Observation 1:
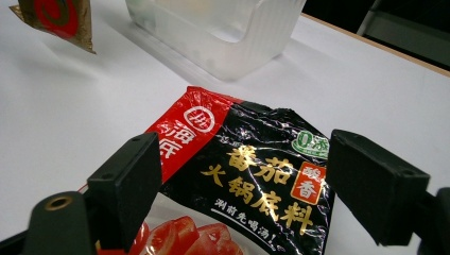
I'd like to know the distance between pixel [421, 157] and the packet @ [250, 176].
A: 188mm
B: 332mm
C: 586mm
A
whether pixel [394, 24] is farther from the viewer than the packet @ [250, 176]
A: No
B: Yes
B
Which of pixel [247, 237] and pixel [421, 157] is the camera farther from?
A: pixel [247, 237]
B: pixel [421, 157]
B
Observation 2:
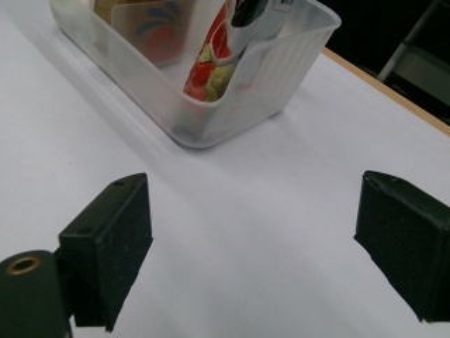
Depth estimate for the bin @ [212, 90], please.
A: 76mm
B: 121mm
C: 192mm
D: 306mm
C
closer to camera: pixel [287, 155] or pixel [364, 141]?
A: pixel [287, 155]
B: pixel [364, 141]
A
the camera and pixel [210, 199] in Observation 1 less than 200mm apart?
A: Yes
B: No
A
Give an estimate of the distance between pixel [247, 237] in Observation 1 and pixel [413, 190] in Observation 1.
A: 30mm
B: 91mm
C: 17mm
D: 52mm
B
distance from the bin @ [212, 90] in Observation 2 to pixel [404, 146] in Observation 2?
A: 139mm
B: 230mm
B
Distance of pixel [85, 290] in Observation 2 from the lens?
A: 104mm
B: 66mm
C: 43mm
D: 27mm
B
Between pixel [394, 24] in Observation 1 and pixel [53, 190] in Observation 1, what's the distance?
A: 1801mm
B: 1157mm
A
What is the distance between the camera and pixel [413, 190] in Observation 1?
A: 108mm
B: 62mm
B
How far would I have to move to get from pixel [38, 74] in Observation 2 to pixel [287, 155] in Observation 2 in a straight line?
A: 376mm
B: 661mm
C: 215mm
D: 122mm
C
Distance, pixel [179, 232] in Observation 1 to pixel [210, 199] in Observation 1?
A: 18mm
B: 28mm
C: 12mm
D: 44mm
B
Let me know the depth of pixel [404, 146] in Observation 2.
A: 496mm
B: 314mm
B
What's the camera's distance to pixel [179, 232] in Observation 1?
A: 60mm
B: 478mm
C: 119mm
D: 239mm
C
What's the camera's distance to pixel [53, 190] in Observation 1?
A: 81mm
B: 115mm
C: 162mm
C
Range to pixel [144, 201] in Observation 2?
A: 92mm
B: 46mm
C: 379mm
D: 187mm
A
